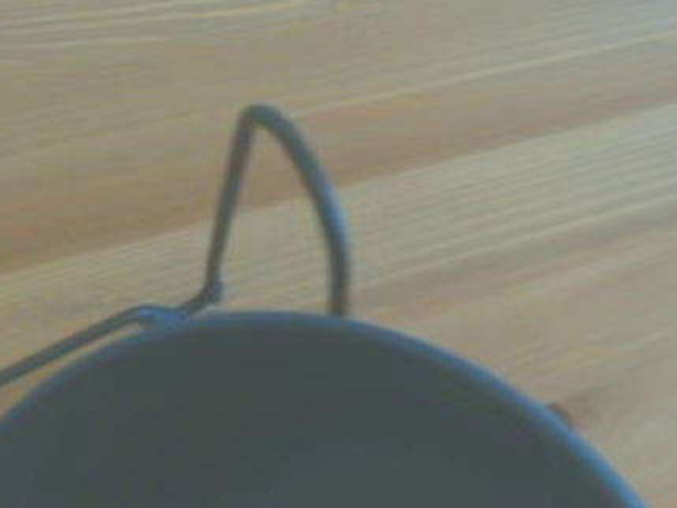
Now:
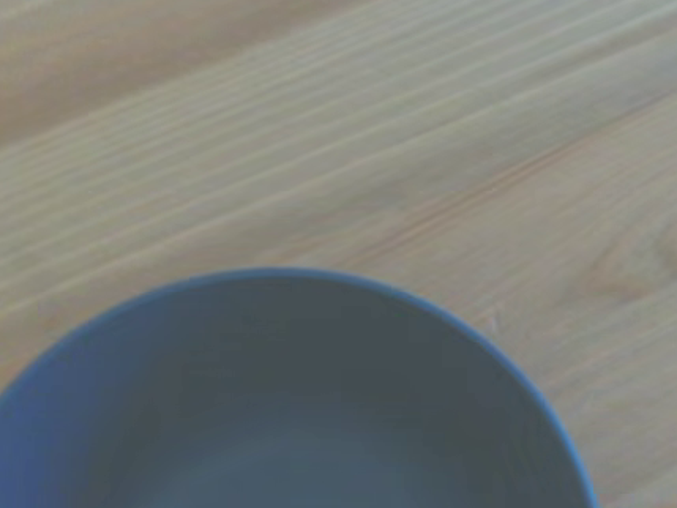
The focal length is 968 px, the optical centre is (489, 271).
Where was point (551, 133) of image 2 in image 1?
out of view
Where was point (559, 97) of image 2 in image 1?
out of view
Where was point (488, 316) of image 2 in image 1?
out of view
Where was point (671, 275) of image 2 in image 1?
out of view
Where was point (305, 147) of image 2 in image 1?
[640, 182]
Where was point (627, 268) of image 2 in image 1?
out of view
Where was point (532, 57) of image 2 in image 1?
out of view
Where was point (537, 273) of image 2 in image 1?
out of view
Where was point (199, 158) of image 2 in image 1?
[577, 180]
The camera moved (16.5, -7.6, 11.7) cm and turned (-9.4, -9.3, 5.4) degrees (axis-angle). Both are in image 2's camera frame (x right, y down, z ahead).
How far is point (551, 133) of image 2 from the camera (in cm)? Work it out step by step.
In image 1: out of view, so can't triangulate
Depth by eye ≈ 25.4 cm
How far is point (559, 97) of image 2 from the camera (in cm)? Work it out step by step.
In image 1: out of view, so can't triangulate
Depth by eye ≈ 25.6 cm
